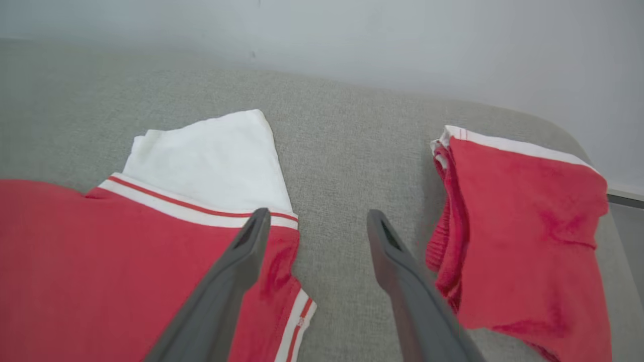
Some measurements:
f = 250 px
Q1. So how far away from us is the spot at pixel (543, 93) in this picture? (in cm) Leave out the unit.
A1. 39.2

Q2. Could you estimate how much farther the spot at pixel (272, 51) is from the camera than the spot at pixel (387, 258)? (in cm) Leave out the unit.
A2. 36.2

Q3. What's the distance to the spot at pixel (353, 148) from the camera position? (in cm) Leave out the unit.
A3. 23.5

Q4. Find how much deeper the spot at pixel (582, 117) is than the spot at pixel (545, 191) in this image. (in cm) Leave out the unit.
A4. 22.6

Q5. The spot at pixel (543, 93) from the spot at pixel (545, 191), distance? (in cm) Leave out the unit.
A5. 32.1

